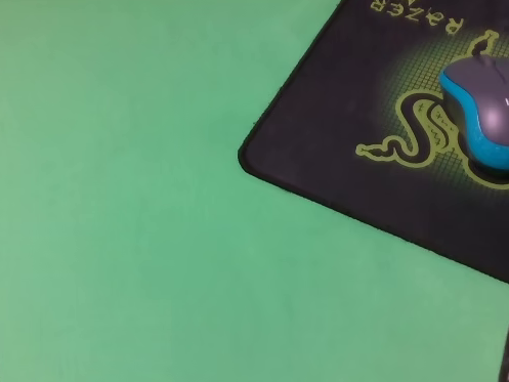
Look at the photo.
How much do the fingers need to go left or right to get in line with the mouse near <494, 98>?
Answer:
Right 169 mm.
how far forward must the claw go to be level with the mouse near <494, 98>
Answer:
287 mm.
